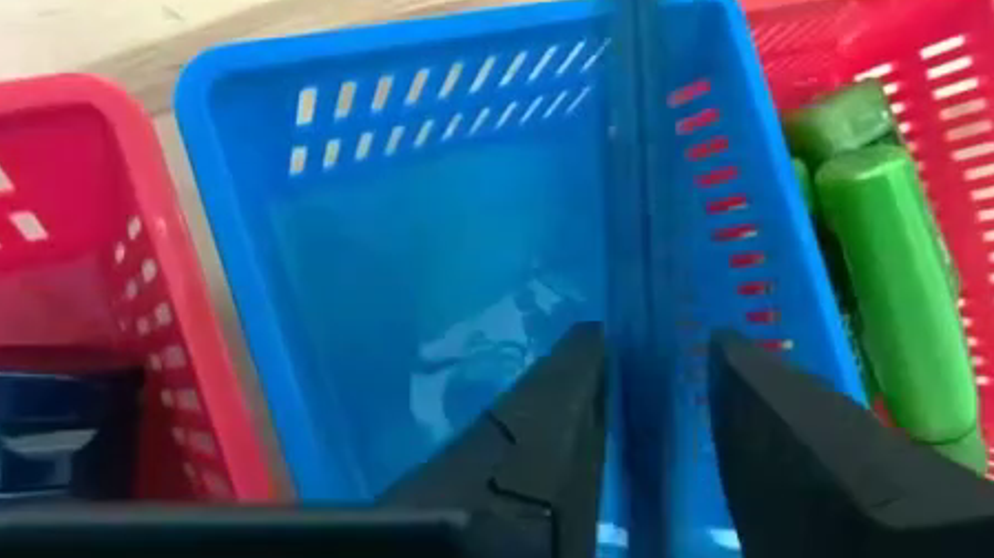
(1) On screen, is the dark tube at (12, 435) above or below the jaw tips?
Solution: In the camera image, the dark tube at (12, 435) is below the jaw tips.
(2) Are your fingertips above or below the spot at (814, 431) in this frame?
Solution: In the frame, the fingertips are above the spot at (814, 431).
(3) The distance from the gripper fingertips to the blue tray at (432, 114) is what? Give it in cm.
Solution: I estimate 8.7 centimeters.
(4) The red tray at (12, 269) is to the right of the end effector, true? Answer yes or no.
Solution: No
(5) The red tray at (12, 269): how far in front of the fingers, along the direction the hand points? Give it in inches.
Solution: 1.3 inches or so.
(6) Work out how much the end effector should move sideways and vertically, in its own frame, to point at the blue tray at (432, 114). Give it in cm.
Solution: Move 4.8 centimeters left and 2.4 centimeters up.
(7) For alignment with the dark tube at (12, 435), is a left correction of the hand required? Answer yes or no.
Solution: Yes
